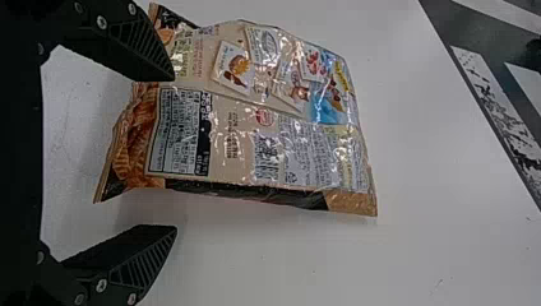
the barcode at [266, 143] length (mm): 31
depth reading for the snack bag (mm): 194
